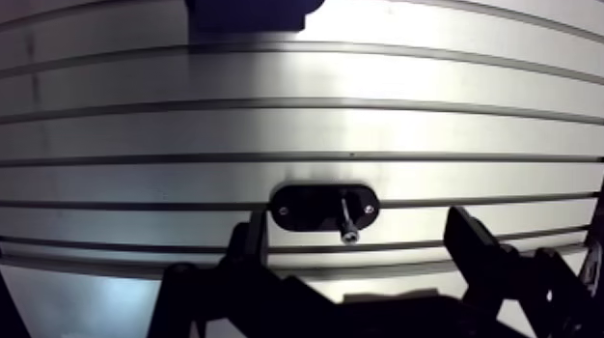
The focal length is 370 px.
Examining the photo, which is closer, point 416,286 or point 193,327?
point 193,327

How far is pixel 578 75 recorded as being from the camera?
0.33 meters

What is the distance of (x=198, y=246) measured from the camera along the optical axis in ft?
1.20

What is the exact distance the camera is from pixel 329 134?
0.33 metres

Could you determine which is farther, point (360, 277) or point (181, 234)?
point (360, 277)

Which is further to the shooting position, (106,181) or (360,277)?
(360,277)

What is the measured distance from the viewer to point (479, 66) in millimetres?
319

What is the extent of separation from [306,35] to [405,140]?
5.26 inches

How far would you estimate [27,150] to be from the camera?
0.32 m

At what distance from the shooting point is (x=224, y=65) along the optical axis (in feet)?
1.01

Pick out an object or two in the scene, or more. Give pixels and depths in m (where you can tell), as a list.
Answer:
- black oval holder (306, 206): 0.346 m
- dark block (247, 6)
- slotted table (483, 117): 0.337 m
- bolt (346, 222): 0.320 m

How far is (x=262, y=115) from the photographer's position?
32.4cm

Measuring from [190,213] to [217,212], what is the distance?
0.03 meters

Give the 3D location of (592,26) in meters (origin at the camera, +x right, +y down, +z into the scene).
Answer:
(0.336, -0.165, 0.305)

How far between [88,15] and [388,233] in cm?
36.6

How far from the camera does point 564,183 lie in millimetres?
371

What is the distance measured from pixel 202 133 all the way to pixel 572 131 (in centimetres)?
40.9

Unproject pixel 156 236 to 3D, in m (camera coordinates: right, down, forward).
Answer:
(-0.150, 0.069, 0.358)
